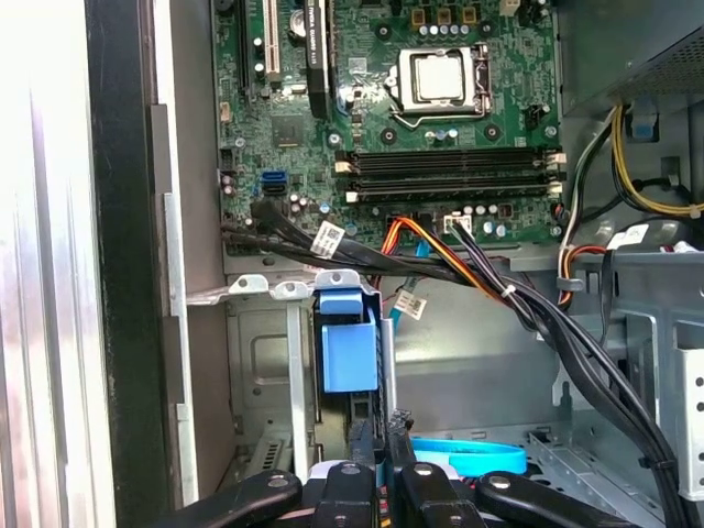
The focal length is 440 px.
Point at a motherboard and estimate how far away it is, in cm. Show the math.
Pixel: (370, 112)
Opposite edges: (219, 123), (558, 123)
Span in pixels = 558 - 219 = 339 px
True span ≈ 24.4 cm
Depth = focal length · true span / span in pixels = 440 · 24.4 / 339 = 31.7 cm
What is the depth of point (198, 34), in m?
0.274
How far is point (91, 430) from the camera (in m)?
0.322
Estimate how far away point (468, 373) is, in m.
0.333
